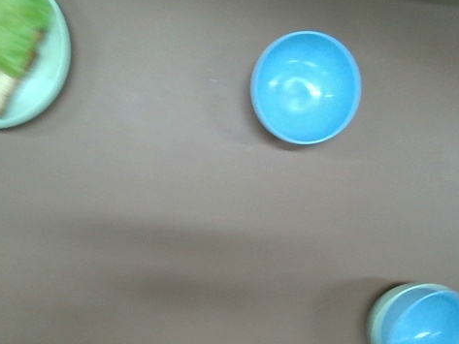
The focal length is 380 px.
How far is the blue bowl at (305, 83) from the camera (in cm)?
46.5
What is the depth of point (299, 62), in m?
0.493
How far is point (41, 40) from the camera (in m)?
0.463
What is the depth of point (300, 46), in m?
0.474
